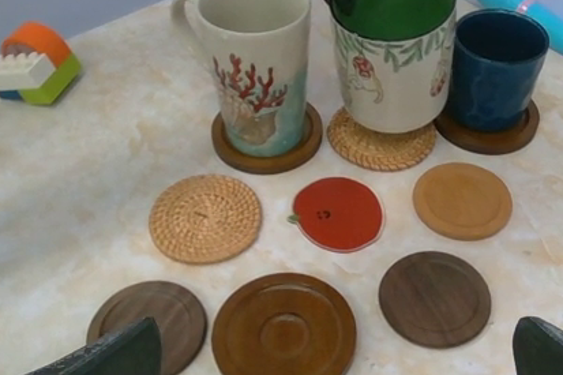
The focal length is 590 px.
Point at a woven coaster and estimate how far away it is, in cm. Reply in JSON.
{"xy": [381, 142], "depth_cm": 57.9}
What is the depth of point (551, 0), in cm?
69.5
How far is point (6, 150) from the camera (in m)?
0.571
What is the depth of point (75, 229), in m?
0.514
